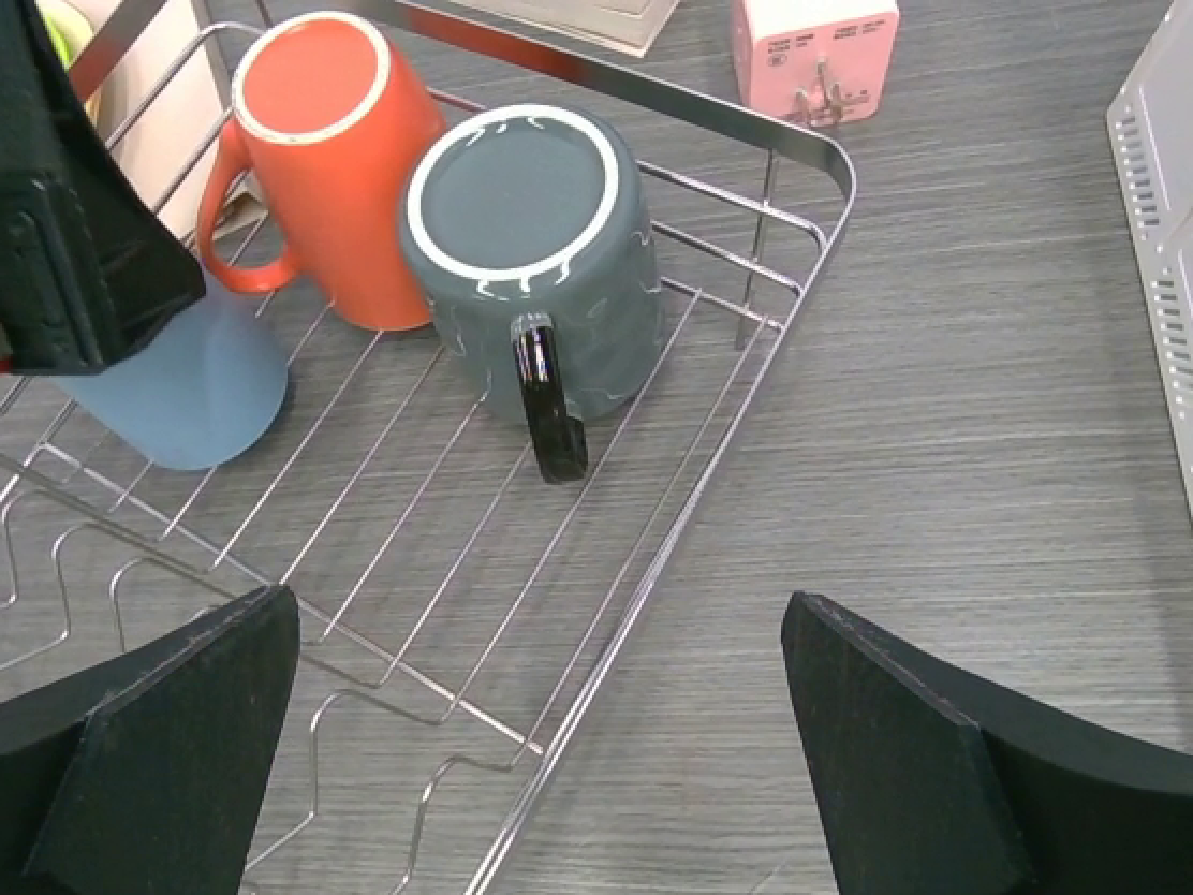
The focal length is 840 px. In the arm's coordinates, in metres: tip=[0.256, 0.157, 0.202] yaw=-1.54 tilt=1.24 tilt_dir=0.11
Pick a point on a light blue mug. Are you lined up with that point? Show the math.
Light blue mug: at (198, 395)
Where the gripper would land if lowered vertically: (647, 727)
Offset right in the picture ≈ -0.159 m
Offset up in the picture ≈ 0.117 m
Picture right, in the arm's axes = (cos(yaw), sin(yaw)) = (cos(-1.54), sin(-1.54)) = (0.031, -1.000)
Picture up, in the arm's axes = (-sin(yaw), cos(yaw)) = (1.000, 0.031)
Move = offset right × picture right + offset up × picture up = -0.159 × (0.031, -1.000) + 0.117 × (1.000, 0.031) = (0.112, 0.163) m
Target = tip + move = (0.256, 0.157) + (0.112, 0.163) = (0.368, 0.320) m
Distance to move = √(0.112² + 0.163²) = 0.198 m
Lined up (within 0.02 m)? 0.198 ≥ 0.02, so no
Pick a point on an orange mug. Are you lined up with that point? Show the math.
Orange mug: at (337, 119)
Where the gripper would land if lowered vertically: (647, 727)
Offset right in the picture ≈ -0.082 m
Offset up in the picture ≈ 0.184 m
Picture right, in the arm's axes = (cos(yaw), sin(yaw)) = (cos(-1.54), sin(-1.54)) = (0.031, -1.000)
Picture up, in the arm's axes = (-sin(yaw), cos(yaw)) = (1.000, 0.031)
Move = offset right × picture right + offset up × picture up = -0.082 × (0.031, -1.000) + 0.184 × (1.000, 0.031) = (0.181, 0.088) m
Target = tip + move = (0.256, 0.157) + (0.181, 0.088) = (0.437, 0.245) m
Distance to move = √(0.181² + 0.088²) = 0.201 m
Lined up (within 0.02 m)? 0.201 ≥ 0.02, so no
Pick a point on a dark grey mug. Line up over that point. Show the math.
Dark grey mug: at (528, 241)
Where the gripper would land if lowered vertically: (647, 727)
Offset right in the picture ≈ -0.021 m
Offset up in the picture ≈ 0.138 m
Picture right, in the arm's axes = (cos(yaw), sin(yaw)) = (cos(-1.54), sin(-1.54)) = (0.031, -1.000)
Picture up, in the arm's axes = (-sin(yaw), cos(yaw)) = (1.000, 0.031)
Move = offset right × picture right + offset up × picture up = -0.021 × (0.031, -1.000) + 0.138 × (1.000, 0.031) = (0.137, 0.025) m
Target = tip + move = (0.256, 0.157) + (0.137, 0.025) = (0.393, 0.182) m
Distance to move = √(0.137² + 0.025²) = 0.139 m
Lined up already (within 0.02 m)? 0.139 ≥ 0.02, so no
